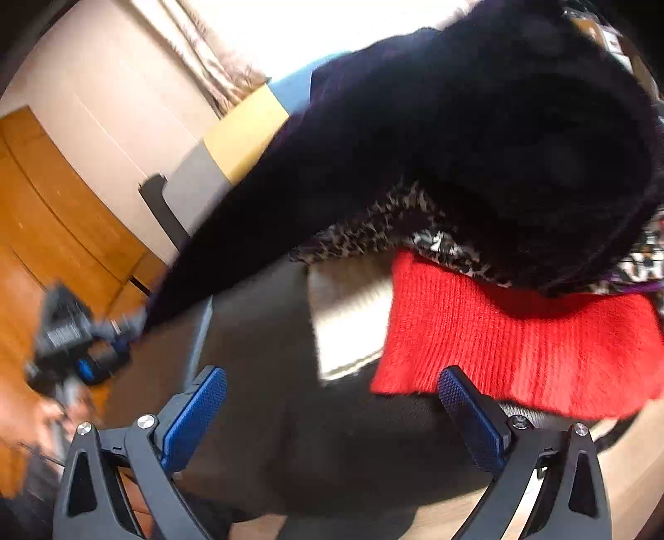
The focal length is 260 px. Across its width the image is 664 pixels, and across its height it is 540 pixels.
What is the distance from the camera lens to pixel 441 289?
169 millimetres

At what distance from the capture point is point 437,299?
16.8cm

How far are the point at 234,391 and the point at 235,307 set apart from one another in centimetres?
15.1

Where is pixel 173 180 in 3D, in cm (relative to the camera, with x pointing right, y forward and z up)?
(-78.4, 99.7, 55.2)

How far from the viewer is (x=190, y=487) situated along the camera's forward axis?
0.607 ft

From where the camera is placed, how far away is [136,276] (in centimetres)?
125.5

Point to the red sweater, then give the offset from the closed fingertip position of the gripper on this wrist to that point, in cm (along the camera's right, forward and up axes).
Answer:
[519, 337], offset (10.9, -1.0, 1.0)

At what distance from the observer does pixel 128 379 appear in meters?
0.549

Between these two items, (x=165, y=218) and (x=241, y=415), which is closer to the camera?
(x=241, y=415)

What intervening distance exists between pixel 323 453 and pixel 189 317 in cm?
43.2

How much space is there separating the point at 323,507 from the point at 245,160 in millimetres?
1118

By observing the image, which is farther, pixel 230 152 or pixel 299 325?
pixel 230 152

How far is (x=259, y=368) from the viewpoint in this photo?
9.65 inches

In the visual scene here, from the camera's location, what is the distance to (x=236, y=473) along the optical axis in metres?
0.172

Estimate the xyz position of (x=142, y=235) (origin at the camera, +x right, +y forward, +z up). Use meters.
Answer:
(-1.284, 1.353, 0.383)

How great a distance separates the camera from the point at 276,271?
0.356 m

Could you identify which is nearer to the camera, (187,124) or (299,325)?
(299,325)

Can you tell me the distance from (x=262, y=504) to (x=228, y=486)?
0.048m
